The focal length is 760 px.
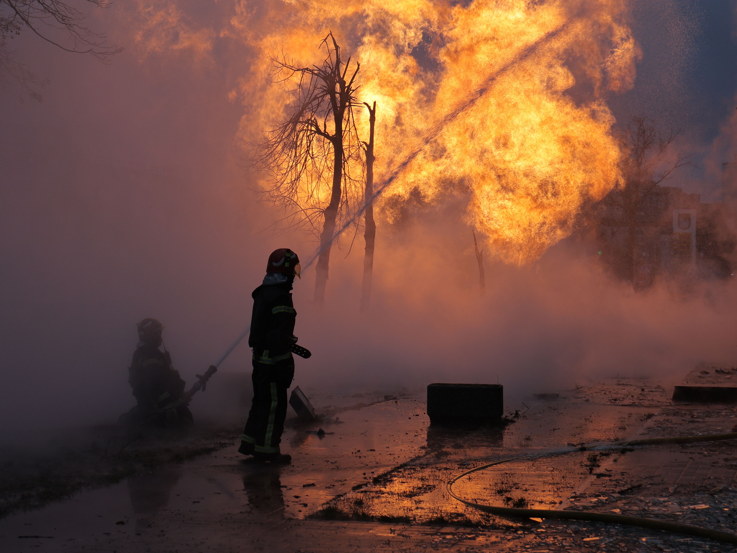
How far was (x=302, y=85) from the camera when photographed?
1926cm

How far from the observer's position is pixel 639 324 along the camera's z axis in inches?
827

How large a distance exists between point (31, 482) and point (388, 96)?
15.8 meters

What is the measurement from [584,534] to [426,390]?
7.40 m

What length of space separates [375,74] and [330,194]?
3299 millimetres

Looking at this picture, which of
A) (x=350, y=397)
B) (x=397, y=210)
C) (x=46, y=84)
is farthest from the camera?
(x=397, y=210)

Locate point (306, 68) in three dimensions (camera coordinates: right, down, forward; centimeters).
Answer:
(-158, -530, 1912)

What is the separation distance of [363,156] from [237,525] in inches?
654

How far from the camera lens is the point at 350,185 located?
2018 centimetres

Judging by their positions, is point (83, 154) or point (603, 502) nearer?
point (603, 502)

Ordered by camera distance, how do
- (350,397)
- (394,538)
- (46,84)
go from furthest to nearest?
(46,84), (350,397), (394,538)

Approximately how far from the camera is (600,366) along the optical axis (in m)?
15.1

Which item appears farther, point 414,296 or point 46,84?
point 414,296

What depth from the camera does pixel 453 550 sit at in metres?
4.05

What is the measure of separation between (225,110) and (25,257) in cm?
560

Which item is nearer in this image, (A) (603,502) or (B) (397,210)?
(A) (603,502)

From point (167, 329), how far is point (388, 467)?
978cm

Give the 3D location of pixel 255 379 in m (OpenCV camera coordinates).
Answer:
(-1.04, 0.94, 6.91)

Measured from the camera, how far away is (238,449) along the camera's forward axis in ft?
24.0

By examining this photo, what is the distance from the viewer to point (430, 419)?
8810 millimetres

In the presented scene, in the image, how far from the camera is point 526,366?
569 inches

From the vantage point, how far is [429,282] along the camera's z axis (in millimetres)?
29864

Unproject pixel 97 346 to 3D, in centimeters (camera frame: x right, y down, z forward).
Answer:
(-487, 126, 1334)
